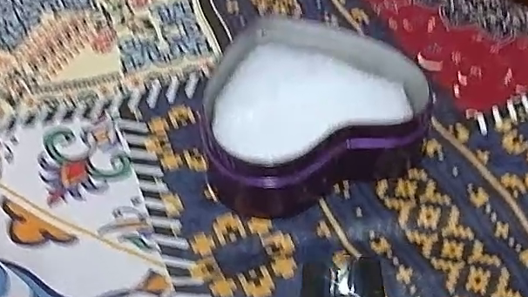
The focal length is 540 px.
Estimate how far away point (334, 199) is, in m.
0.225
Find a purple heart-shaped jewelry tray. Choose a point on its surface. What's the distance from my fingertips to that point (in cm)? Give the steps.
Where the fingertips would meet: at (343, 281), depth: about 13.1 cm
Purple heart-shaped jewelry tray: at (355, 150), depth: about 21.4 cm
Forward = object depth - fingertip depth = 21.4 - 13.1 = 8.3 cm
Right of the fingertips: about 0.4 cm
Down from the fingertips: about -3.1 cm
Distance = sqrt(forward^2 + right^2 + down^2) = sqrt(8.3^2 + 0.4^2 + (-3.1)^2) = 8.9 cm
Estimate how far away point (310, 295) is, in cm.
10.3
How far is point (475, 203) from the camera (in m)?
0.224
